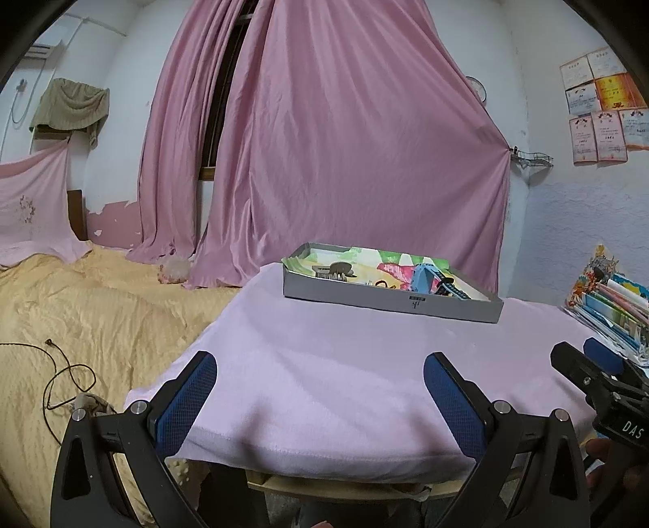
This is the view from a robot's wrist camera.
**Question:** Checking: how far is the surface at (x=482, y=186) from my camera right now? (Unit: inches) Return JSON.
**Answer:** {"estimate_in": 41.3}

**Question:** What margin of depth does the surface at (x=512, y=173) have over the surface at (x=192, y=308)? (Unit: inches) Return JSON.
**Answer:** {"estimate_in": 10.7}

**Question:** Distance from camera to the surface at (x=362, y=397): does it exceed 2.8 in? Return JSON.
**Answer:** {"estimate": true}

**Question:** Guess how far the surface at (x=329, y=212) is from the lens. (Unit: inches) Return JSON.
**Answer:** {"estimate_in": 44.4}

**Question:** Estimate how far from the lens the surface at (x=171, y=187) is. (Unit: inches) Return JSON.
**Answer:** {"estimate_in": 49.4}

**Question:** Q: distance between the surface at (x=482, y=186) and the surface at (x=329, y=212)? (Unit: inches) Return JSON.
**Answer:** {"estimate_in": 33.1}

